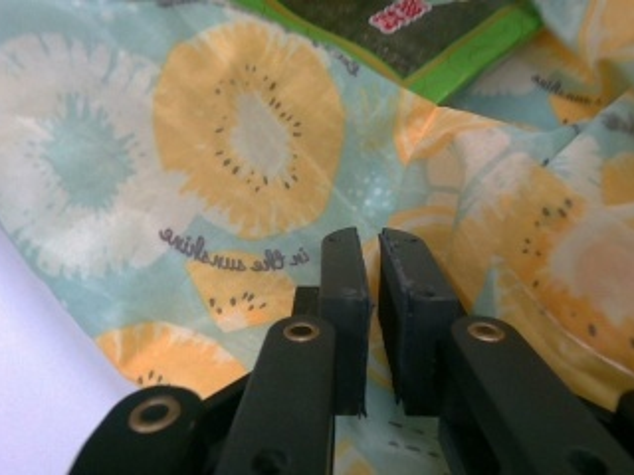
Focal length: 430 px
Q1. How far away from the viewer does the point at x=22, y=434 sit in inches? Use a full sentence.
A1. The point at x=22, y=434 lies at roughly 4.8 in from the camera.

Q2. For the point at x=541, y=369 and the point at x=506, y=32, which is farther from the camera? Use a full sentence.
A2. Between the point at x=541, y=369 and the point at x=506, y=32, the object deeper in the scene is the point at x=506, y=32.

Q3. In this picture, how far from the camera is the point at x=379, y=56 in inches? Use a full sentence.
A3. The distance from the camera to the point at x=379, y=56 is 4.7 in.

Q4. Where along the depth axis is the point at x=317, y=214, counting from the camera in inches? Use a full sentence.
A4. From the viewpoint of this photo, the point at x=317, y=214 is 4.4 in away.

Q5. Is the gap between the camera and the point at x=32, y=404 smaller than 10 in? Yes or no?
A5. yes

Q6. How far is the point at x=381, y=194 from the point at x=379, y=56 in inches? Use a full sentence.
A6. Going straight from the point at x=381, y=194 to the point at x=379, y=56 covers 1.6 in.

